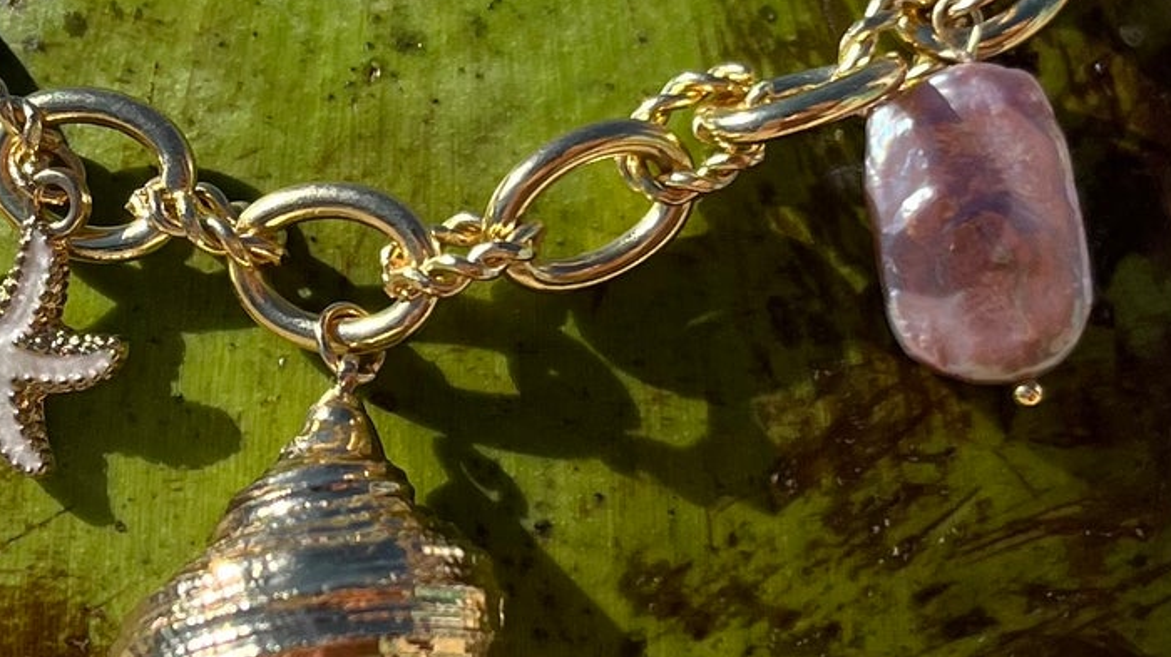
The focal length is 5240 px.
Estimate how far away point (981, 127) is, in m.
0.37
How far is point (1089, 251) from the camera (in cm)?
37.5
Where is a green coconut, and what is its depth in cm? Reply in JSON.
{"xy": [783, 589], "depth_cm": 36.8}
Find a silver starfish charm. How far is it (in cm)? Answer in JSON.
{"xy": [5, 345], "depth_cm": 36.5}
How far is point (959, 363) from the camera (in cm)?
36.7
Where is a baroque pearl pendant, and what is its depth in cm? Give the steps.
Position in the image: (979, 224)
Edge pixels: (952, 69), (1004, 385)
Size in the image = sqrt((1004 - 952)**2 + (385 - 69)**2) = 320 px
Actual size ~ 2.2 cm
Distance from the camera = focal length * actual size / size in the image = 5240 * 2.2 / 320 = 36.0 cm
